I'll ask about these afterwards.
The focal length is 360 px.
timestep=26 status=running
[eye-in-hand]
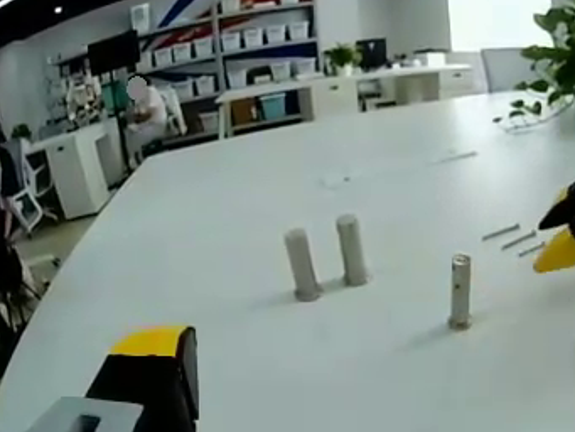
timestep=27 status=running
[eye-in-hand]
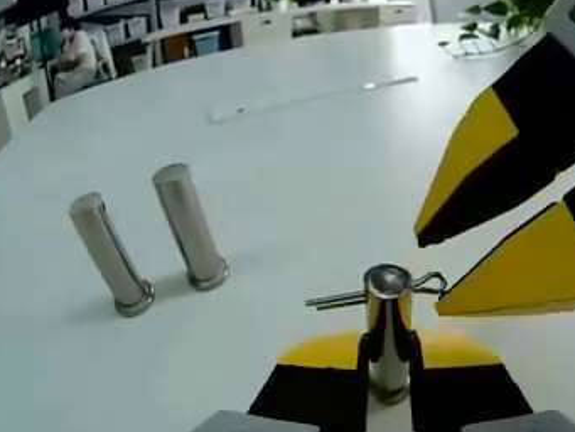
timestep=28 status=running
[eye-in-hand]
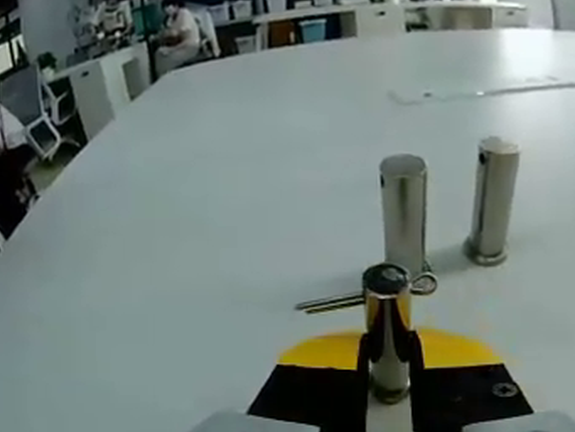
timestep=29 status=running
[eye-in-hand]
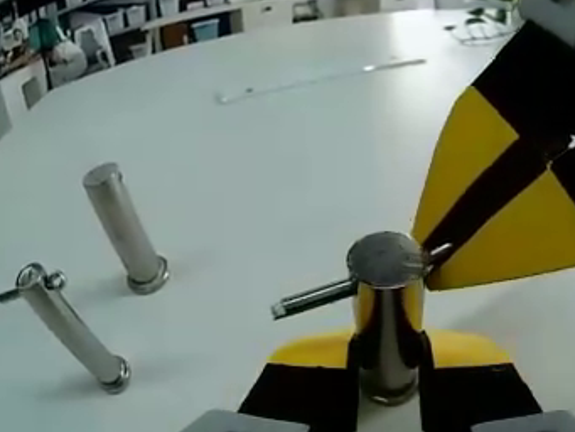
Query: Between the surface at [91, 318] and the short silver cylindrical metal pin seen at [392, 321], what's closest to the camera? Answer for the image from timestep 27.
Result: short silver cylindrical metal pin seen at [392, 321]
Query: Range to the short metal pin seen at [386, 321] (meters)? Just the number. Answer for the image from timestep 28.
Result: 0.097
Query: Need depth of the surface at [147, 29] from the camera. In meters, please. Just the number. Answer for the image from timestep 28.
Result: 3.151
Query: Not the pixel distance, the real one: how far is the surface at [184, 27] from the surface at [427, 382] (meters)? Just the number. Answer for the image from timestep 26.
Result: 5.671
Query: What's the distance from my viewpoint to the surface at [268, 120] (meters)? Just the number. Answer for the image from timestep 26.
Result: 4.774
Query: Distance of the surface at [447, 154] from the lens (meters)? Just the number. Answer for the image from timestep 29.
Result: 0.082
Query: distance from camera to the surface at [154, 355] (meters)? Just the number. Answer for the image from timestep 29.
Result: 0.145
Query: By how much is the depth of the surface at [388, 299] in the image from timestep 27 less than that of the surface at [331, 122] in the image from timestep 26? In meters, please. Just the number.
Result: 0.993
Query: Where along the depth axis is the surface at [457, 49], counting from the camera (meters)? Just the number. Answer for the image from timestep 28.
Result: 0.612
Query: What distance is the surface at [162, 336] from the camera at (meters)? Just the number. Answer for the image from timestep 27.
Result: 0.166
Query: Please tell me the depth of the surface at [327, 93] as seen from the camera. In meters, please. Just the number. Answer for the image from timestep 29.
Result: 0.377
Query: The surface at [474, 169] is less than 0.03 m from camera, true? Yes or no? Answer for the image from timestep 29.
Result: No.
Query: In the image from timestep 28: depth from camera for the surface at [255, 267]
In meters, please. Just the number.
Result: 0.202
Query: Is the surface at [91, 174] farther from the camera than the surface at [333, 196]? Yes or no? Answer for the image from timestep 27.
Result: Yes.
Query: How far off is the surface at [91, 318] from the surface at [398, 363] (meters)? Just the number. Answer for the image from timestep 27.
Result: 0.169
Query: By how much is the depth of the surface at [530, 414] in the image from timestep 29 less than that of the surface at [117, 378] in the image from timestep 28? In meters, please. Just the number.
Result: 0.098
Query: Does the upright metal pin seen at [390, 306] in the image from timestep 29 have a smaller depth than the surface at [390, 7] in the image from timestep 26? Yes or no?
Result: Yes.
